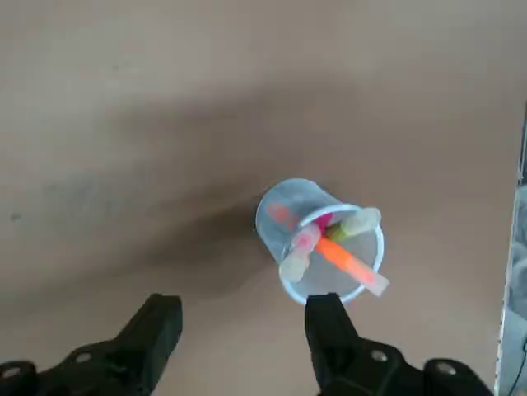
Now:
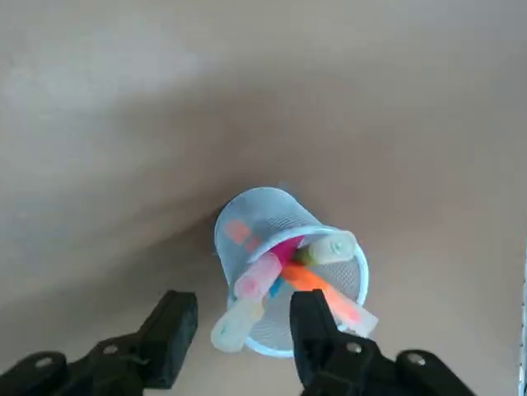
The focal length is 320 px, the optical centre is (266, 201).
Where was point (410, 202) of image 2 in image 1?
[413, 201]
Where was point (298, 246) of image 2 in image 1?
[328, 224]
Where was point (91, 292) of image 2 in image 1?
[153, 254]
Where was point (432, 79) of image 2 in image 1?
[437, 101]
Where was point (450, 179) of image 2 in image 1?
[447, 185]
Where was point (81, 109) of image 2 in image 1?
[167, 105]
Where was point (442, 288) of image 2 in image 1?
[436, 279]
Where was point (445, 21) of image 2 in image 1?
[450, 56]
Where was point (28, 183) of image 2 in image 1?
[119, 160]
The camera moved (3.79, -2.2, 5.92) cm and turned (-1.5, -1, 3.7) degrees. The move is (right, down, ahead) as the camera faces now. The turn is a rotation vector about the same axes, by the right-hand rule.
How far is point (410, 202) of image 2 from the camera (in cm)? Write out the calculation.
In image 1: (413, 201)
Lens distortion: small
Corrected for the turn = (413, 201) rotated by (1.5, 1, -3.7) degrees = (419, 183)
Disparity in y = 183 - 202 = -19 px
Pixels from centre = 183 - 201 = -18 px
Depth = (focal length × move down - pixels from centre × move ahead) / disparity = (320 × (-2.2) - (-18) × 5.92) / (-19) = (-704 - (-106.56)) / (-19) = -597.44 / (-19) = 31.4 cm
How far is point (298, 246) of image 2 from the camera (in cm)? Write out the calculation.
In image 1: (328, 224)
Lens distortion: small
Corrected for the turn = (328, 224) rotated by (1.5, 1, -3.7) degrees = (335, 211)
Disparity in x = 335 - 298 = 37 px
Pixels from centre = 335 - 266 = 69 px
Depth = (focal length × move right - pixels from centre × move ahead) / disparity = (320 × 3.79 - 69 × 5.92) / 37 = (1212.8 - 408.48) / 37 = 804.32 / 37 = 21.7 cm
